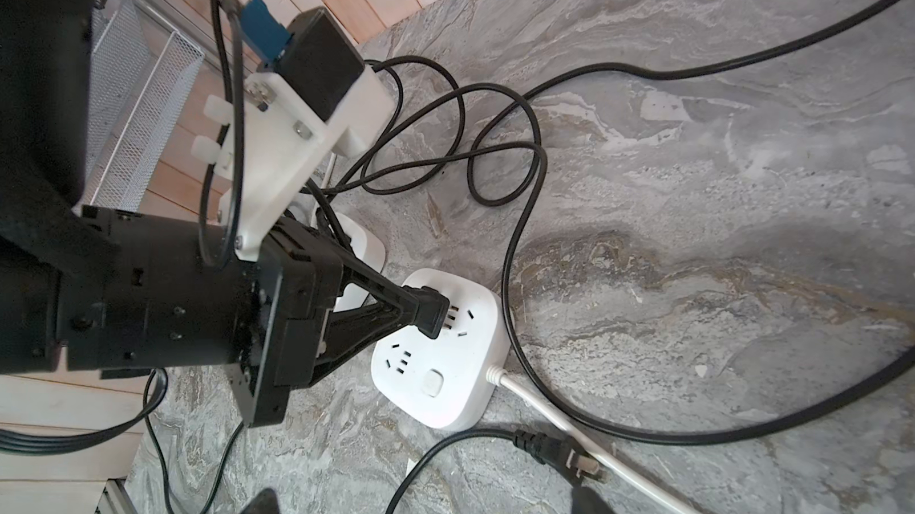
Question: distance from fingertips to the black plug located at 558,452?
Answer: around 5.4 inches

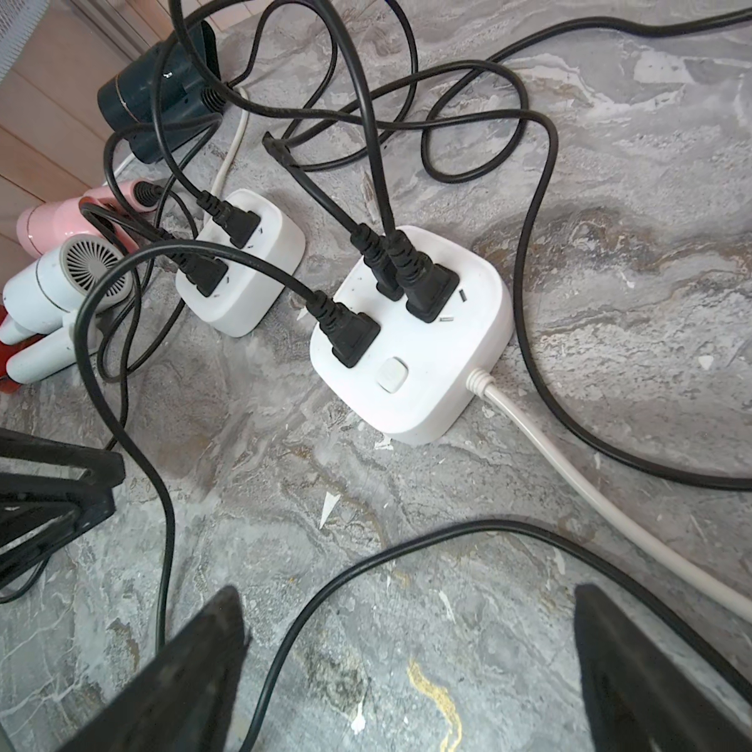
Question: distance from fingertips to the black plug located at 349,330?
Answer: around 5.7 inches

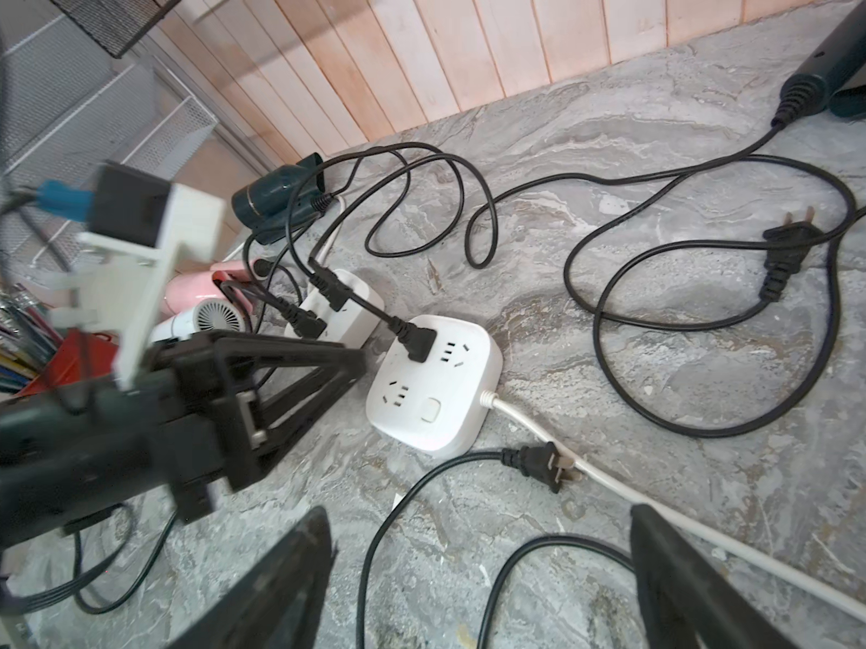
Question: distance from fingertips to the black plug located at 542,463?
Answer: around 5.3 inches

